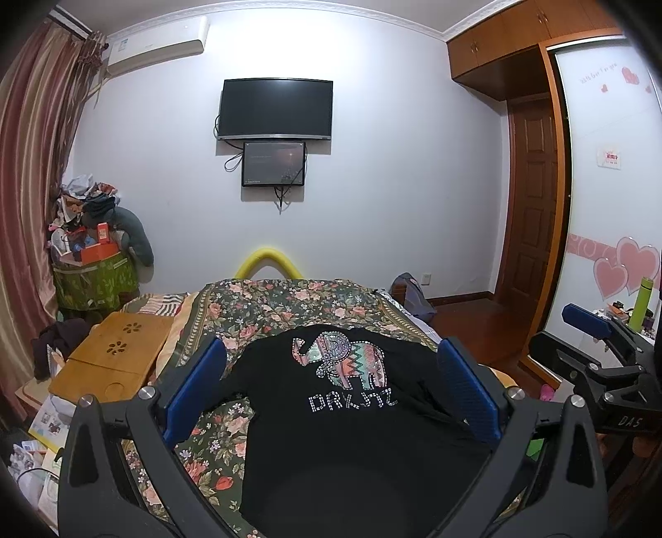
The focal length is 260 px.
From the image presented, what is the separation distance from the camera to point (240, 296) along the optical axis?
867 millimetres

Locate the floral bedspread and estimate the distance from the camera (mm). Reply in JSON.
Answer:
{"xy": [265, 306], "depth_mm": 835}

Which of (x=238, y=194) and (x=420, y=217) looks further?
(x=420, y=217)

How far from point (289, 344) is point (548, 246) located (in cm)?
209.3

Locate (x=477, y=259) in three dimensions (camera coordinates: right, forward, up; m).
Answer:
(1.373, 2.104, 0.075)

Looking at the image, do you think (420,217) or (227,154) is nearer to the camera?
(227,154)

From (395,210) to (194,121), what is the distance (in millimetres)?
1543

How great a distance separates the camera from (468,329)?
1.688 m

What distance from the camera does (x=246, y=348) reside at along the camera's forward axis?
0.577 meters

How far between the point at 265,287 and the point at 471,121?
212.3 centimetres

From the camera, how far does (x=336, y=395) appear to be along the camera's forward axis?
38.7 cm

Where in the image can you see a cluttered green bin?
[91, 277]

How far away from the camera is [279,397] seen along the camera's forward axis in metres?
0.379

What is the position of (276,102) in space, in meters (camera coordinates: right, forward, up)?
(-0.341, 1.303, 1.018)

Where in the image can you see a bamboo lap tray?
(111, 355)

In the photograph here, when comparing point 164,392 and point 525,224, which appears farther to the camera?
point 525,224

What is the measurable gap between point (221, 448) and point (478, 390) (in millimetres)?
370

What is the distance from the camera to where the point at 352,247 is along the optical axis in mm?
1779

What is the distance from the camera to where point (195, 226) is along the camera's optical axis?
1480 mm

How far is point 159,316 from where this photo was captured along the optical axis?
0.777 m
